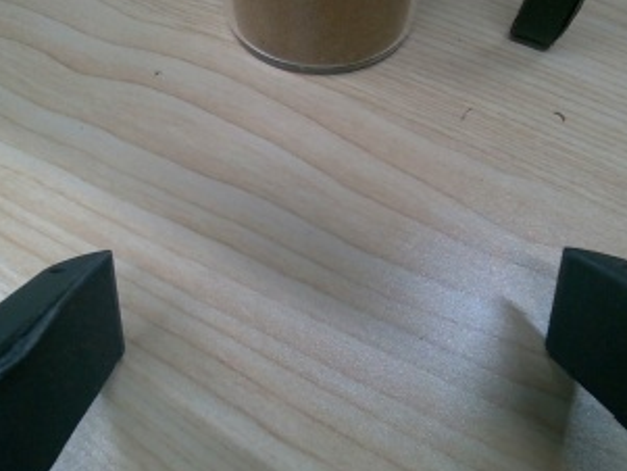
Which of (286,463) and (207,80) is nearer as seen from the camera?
(286,463)

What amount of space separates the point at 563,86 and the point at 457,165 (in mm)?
50

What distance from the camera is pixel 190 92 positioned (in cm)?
13.6

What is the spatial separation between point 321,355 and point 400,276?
0.027 metres

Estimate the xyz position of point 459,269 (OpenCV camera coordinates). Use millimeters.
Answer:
(35, 8, 112)

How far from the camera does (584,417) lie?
0.098 m

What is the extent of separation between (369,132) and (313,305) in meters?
0.055

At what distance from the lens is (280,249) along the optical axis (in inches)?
4.45

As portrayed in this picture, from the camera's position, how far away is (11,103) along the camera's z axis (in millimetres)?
132

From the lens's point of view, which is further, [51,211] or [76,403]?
[51,211]

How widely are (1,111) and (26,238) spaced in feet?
0.155

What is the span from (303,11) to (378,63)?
1.31 inches

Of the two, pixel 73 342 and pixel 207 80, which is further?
pixel 207 80

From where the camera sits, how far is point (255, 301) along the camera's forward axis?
10.6 cm

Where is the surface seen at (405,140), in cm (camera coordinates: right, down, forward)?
(2.6, -2.7, 13.1)

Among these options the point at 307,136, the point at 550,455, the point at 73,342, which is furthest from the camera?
the point at 307,136

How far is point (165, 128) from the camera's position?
130 mm

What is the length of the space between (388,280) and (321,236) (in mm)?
20

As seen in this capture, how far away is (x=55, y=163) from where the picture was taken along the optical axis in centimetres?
12.2

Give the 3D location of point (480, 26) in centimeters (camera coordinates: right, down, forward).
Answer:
(5.7, -7.1, 15.6)

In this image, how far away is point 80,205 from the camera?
0.381ft

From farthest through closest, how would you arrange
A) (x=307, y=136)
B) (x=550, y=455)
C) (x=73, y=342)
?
1. (x=307, y=136)
2. (x=550, y=455)
3. (x=73, y=342)

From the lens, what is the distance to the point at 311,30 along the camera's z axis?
128mm
